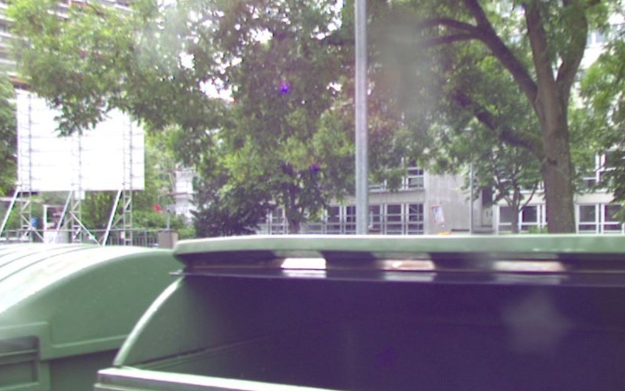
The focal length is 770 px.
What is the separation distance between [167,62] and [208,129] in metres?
4.09

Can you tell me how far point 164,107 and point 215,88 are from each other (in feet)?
4.05

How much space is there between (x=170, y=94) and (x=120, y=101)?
779 millimetres

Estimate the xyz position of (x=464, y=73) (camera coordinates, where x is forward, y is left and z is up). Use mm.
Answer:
(14172, -2791, 2158)

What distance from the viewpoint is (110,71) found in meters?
10.3

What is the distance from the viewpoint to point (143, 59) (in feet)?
30.2

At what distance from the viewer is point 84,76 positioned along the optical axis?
940cm

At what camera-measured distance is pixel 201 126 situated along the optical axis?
14.1 meters

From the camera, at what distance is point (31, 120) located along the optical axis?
29.1 metres

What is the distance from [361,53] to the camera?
6262 mm

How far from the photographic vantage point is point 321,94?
1427 cm

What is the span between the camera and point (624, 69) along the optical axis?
18170mm

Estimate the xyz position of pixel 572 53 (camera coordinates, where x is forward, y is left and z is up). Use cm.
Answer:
(1248, -419, 220)

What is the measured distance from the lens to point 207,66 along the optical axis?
9655 mm

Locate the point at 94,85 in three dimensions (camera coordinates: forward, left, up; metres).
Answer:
(9.41, 2.58, 1.26)

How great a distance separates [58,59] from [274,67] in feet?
8.64
